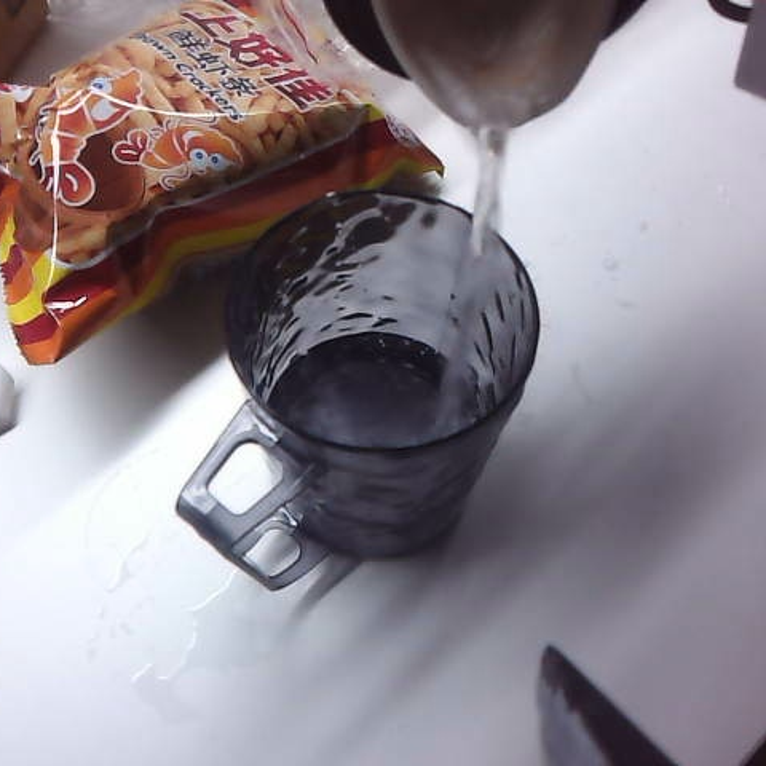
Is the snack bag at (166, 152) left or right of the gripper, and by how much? left: 45 millimetres
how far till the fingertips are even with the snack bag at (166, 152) 189 millimetres
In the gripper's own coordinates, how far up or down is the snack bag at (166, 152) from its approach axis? up: 29 millimetres
